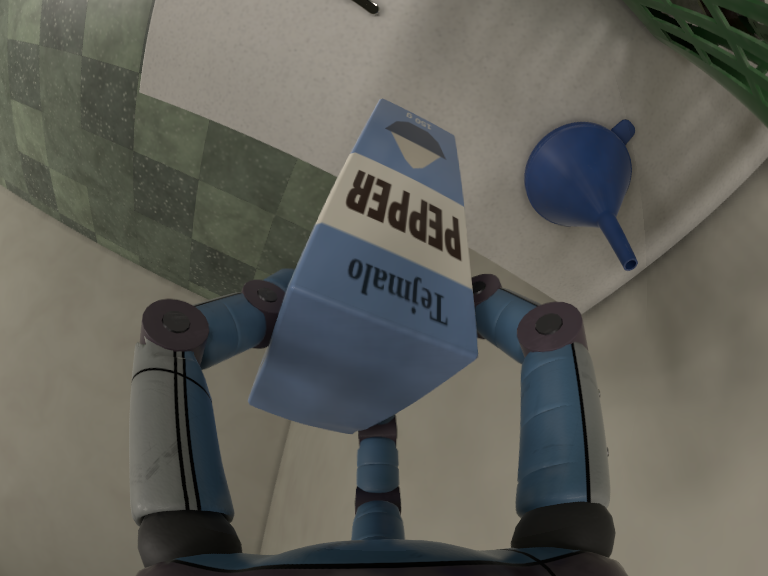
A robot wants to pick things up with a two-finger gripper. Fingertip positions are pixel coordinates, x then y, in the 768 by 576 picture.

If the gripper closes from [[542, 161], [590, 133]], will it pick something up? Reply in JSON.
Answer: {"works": false, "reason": "slips"}

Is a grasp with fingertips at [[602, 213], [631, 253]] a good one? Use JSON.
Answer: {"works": true}

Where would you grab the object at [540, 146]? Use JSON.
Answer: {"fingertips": [[583, 240], [640, 212]]}

